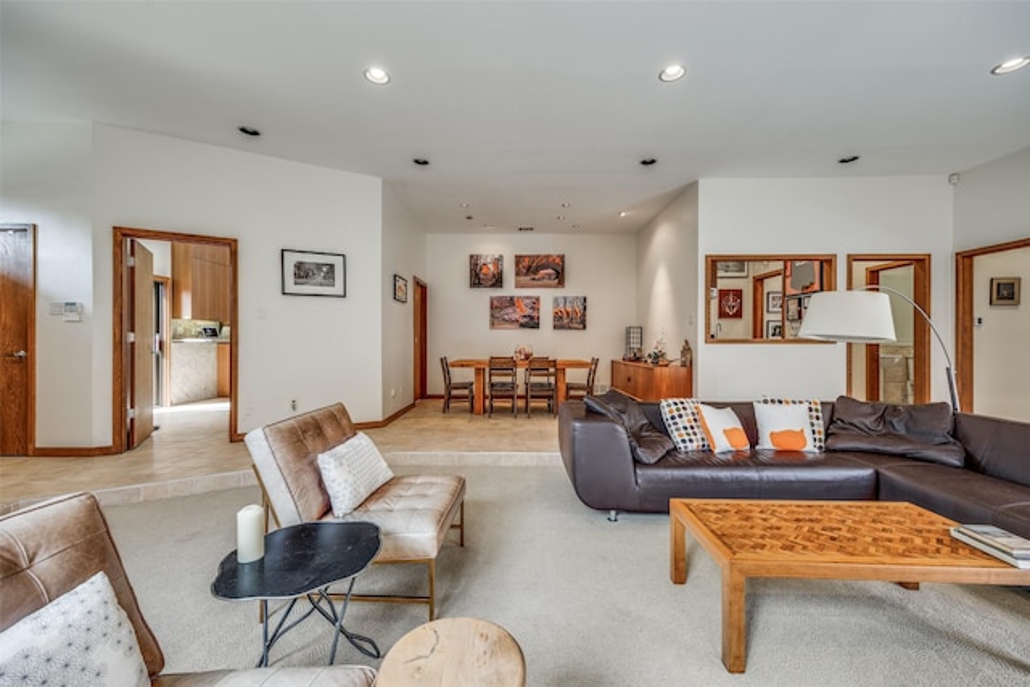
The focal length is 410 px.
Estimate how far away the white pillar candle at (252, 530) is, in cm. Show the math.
Edges: (250, 504), (250, 563)
Actual size ≈ 20.2 cm
Size in the image = 563 - 504 = 59 px
Distance from the camera = focal length × actual size / size in the image = 410 × 20.2 / 59 = 140.4 cm
